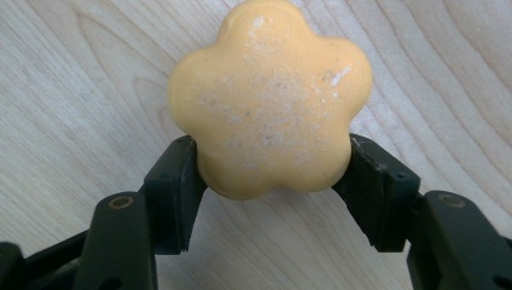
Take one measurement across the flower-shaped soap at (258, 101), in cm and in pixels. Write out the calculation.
Physical span ≈ 5.3 cm
Opposite edges: (188, 56), (349, 159)
Span in pixels = √((349 - 188)² + (159 - 56)²) = 191 px
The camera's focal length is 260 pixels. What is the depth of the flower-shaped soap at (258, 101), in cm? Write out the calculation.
Distance from the camera = focal length × physical span / span in pixels = 260 × 5.3 / 191 = 7.2 cm
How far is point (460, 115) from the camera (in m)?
0.111
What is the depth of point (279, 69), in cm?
6.7
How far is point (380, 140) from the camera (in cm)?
11.3
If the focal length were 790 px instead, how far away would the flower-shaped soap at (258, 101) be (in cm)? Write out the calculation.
Distance from the camera = focal length × physical span / span in pixels = 790 × 5.3 / 191 = 21.9 cm
